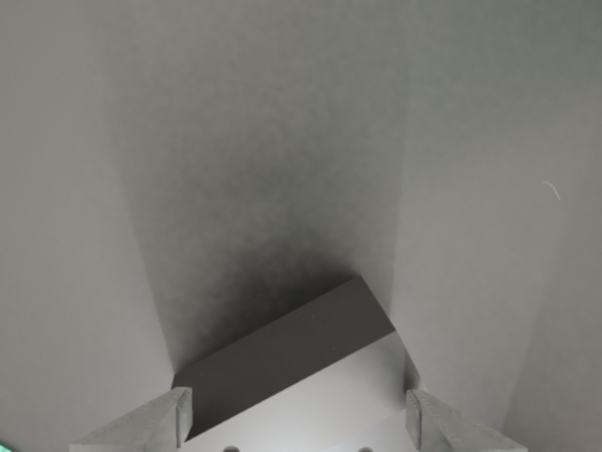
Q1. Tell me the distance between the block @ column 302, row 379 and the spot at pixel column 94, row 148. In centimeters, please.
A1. 11.6

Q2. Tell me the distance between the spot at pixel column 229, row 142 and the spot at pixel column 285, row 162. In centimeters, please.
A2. 2.3

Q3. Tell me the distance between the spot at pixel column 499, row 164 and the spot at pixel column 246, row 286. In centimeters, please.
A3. 12.3

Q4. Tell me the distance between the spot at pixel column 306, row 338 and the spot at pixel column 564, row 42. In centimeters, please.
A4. 16.0

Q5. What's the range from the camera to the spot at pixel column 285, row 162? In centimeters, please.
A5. 17.0

